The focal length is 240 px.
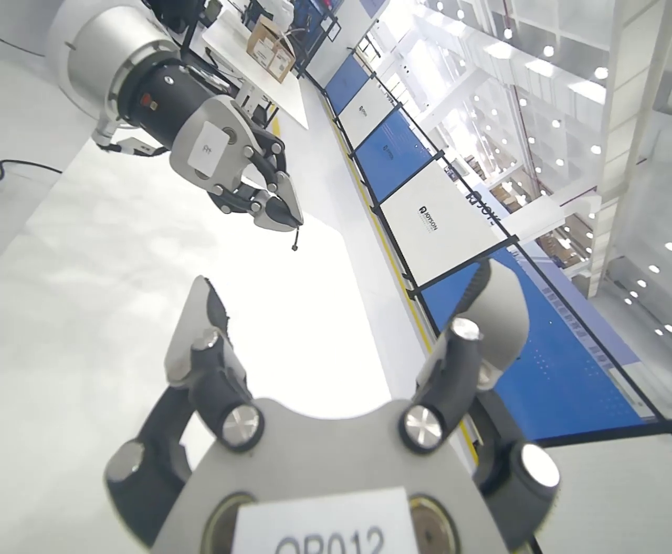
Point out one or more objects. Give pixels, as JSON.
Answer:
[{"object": "zip tie", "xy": [295, 247]}]

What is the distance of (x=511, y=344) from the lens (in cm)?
7.7

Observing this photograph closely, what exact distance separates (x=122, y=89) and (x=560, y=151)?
5.409 metres

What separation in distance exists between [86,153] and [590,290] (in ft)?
22.714

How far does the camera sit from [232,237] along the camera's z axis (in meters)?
0.405

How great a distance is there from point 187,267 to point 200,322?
302 mm

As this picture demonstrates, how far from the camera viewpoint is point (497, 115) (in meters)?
4.491

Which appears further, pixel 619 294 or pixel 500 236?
pixel 619 294

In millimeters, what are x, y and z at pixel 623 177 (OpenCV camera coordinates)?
(3753, -1136, 3243)

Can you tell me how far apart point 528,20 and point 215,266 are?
4.839m

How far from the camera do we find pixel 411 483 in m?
0.048

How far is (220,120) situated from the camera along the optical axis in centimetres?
18.2

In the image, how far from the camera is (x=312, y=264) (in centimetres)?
51.1

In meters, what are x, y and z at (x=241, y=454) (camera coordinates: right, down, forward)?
(-0.025, 0.043, 0.052)

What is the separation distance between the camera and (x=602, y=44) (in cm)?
250.7

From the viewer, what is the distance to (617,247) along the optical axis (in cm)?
414.2

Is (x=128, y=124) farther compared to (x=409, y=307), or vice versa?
(x=409, y=307)

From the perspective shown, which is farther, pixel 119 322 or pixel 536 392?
pixel 536 392
